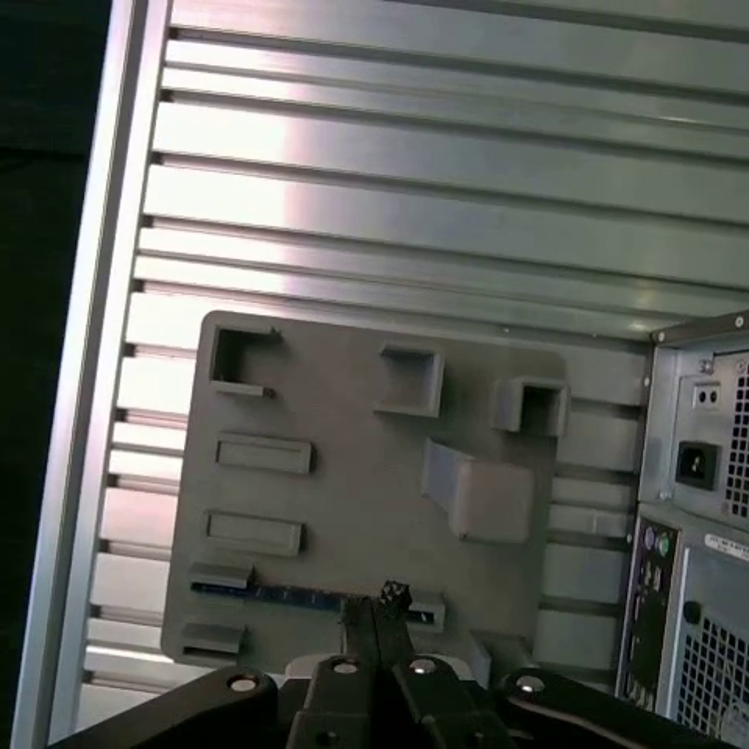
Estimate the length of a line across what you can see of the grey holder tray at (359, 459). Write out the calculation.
Real size ~ 21.6 cm
Edges: (182, 483), (546, 528)
Size in pixels = sqrt((546 - 182)**2 + (528 - 483)**2) = 367 px
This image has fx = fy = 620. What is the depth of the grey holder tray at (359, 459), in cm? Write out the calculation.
Depth = focal length * real size / size in pixels = 620 * 21.6 / 367 = 36.5 cm
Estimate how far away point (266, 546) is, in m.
0.353
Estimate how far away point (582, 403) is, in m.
0.373
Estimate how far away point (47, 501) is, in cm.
37.4
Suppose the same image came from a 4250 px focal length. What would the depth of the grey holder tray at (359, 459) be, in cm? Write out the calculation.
Depth = focal length * real size / size in pixels = 4250 * 21.6 / 367 = 250.1 cm
